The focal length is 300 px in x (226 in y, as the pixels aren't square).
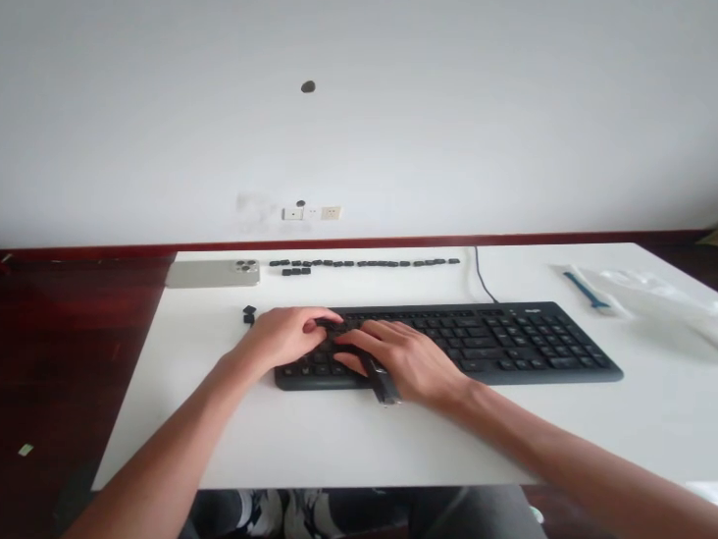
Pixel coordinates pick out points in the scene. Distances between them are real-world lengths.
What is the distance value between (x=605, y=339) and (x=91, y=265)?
2.002 metres

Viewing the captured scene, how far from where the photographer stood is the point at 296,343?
338 millimetres

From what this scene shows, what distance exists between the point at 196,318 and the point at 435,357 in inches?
12.67

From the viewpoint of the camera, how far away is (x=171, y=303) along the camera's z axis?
0.424 metres

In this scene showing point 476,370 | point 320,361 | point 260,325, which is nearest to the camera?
point 260,325

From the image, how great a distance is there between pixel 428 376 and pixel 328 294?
0.211 meters

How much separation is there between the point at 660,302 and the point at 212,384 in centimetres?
68.6

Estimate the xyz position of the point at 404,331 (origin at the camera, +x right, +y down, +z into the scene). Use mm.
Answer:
(49, 98, 392)

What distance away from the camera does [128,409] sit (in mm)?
293

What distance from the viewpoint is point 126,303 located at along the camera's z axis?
4.187 feet

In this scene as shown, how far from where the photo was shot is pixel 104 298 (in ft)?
4.086

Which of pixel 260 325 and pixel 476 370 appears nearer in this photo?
pixel 260 325

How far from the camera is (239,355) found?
1.000ft

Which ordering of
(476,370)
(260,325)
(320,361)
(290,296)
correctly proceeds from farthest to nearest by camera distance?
(290,296) > (476,370) > (320,361) > (260,325)

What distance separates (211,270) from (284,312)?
0.730 feet

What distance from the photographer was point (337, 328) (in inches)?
16.81

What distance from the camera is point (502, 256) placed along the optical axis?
2.216ft

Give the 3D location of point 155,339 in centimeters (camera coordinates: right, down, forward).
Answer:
(-28.1, 13.2, 36.5)

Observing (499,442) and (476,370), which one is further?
(476,370)

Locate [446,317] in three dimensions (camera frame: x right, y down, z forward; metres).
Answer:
(0.117, 0.092, 0.493)

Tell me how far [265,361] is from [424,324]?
24.7 cm

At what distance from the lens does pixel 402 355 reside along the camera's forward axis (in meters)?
0.361

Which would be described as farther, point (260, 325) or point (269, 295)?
point (269, 295)
